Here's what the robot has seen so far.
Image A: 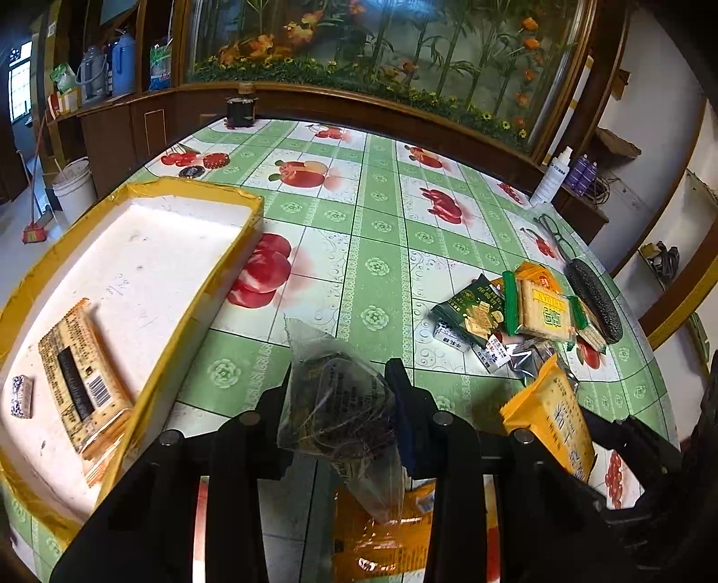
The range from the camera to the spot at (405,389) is 9.3 cm.
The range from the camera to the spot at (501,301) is 22.8 cm.
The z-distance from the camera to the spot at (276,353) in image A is 18.2 cm.
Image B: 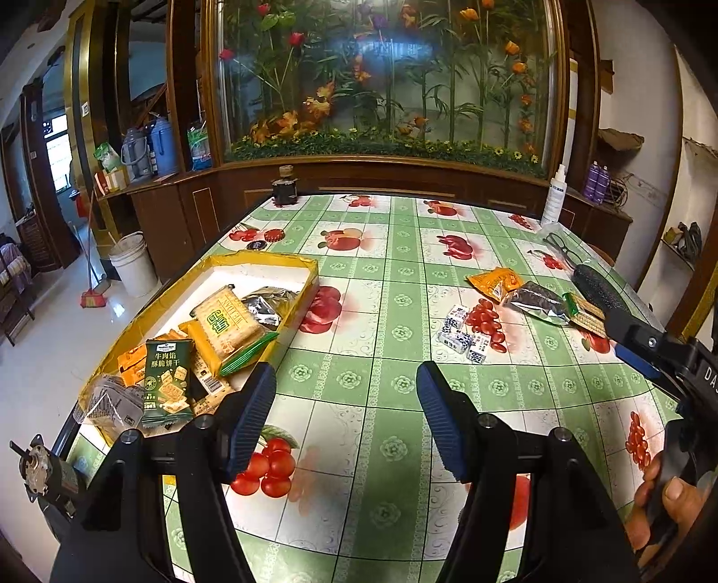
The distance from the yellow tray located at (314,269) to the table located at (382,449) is 21.6 cm.
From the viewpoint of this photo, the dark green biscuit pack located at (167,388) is 20.1 cm away.
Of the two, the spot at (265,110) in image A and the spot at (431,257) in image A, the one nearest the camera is the spot at (431,257) in image A.
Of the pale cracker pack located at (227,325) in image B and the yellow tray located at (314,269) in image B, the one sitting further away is the yellow tray.
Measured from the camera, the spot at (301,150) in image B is 123.4 cm away.
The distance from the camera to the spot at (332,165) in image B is 121.6 cm.
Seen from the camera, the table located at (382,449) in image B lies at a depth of 20.1 cm.
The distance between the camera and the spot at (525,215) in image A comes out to 44.6 cm.
